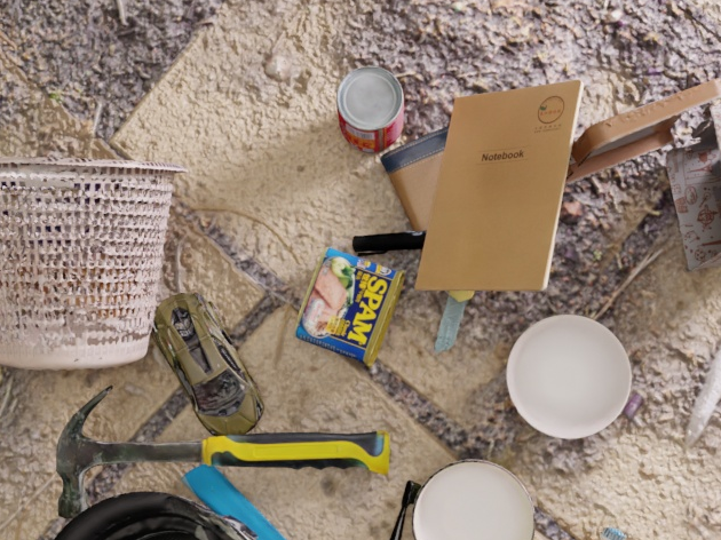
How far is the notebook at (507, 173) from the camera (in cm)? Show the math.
Edges: (519, 89), (483, 291)
Real size ≈ 19.6 cm
Size in the image = √((519 - 483)² + (291 - 89)²) = 205 px
Focal length ≈ 1050 px
Depth = focal length · real size / size in the image = 1050 · 19.6 / 205 = 100.4 cm
